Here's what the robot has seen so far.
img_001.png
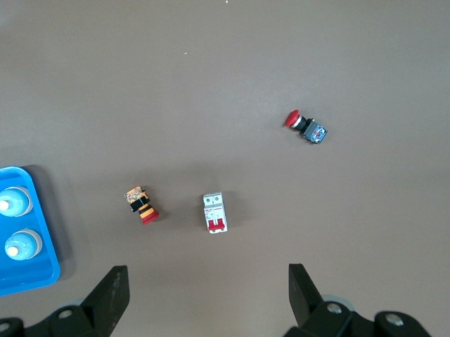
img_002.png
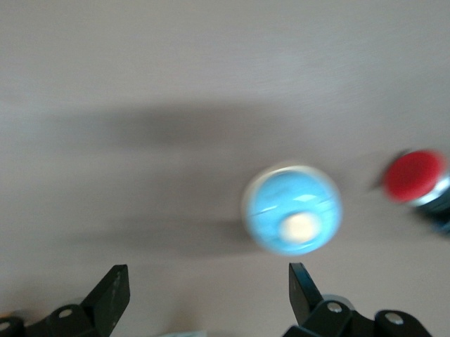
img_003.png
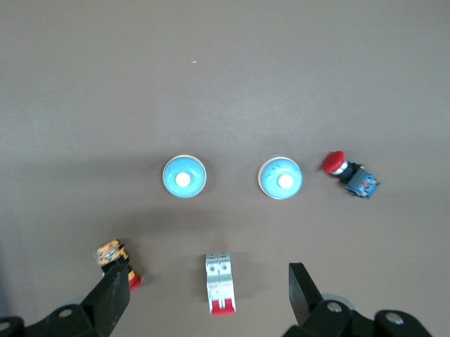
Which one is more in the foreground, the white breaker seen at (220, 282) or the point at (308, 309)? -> point at (308, 309)
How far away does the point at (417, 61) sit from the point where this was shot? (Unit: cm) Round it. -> 40
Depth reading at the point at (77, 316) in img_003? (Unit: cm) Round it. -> 10
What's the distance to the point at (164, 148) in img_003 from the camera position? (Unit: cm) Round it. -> 40
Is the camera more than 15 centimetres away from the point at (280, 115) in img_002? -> yes
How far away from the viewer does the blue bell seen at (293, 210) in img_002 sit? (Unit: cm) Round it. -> 17
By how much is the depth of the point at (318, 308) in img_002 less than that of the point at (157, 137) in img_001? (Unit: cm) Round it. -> 46
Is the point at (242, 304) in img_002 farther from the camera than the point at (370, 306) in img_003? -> no
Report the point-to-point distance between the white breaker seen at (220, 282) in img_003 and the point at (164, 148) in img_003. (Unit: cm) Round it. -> 21
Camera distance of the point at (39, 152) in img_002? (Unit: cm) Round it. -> 20
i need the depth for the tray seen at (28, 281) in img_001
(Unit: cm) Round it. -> 58
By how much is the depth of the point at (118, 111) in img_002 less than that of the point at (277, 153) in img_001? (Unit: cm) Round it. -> 37
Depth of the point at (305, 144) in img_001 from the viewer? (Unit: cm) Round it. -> 57
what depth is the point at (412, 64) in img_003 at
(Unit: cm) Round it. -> 40
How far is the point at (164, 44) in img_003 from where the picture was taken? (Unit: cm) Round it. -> 38
